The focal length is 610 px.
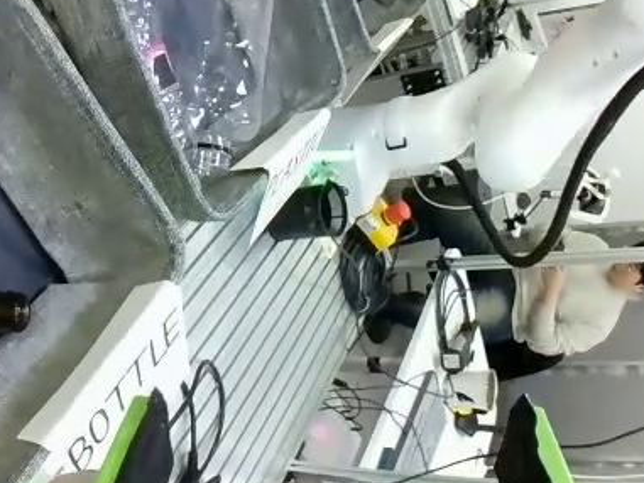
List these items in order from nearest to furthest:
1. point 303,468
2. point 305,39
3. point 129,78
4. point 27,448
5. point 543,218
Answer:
1. point 27,448
2. point 129,78
3. point 305,39
4. point 303,468
5. point 543,218

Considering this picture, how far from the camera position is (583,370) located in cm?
306.6

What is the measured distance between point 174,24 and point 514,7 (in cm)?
254.3

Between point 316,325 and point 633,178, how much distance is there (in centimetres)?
308.2

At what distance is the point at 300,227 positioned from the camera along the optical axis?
917 millimetres

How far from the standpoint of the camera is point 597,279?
7.645 feet

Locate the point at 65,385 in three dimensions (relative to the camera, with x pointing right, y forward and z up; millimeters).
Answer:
(-151, 329, -83)

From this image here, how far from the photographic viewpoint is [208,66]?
0.530 meters

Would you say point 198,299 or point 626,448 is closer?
point 198,299

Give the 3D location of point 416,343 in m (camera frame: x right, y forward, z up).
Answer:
(0.181, 1.138, -0.193)

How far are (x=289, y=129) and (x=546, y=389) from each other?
9.622 feet

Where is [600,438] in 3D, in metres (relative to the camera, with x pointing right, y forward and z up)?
(1.413, 2.742, -0.966)

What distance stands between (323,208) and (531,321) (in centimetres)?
181.2

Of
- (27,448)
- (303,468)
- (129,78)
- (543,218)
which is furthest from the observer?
(543,218)

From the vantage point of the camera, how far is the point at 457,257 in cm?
132.5

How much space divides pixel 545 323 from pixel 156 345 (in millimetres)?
2305

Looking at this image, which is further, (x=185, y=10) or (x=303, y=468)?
(x=303, y=468)

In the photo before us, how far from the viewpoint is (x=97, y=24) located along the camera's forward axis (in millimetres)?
378

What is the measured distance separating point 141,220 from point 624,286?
2322 millimetres

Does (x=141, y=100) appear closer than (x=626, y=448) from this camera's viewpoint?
Yes

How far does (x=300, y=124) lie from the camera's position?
58.4 centimetres

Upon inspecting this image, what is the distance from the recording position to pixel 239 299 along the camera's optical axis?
847 millimetres

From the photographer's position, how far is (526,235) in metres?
2.261
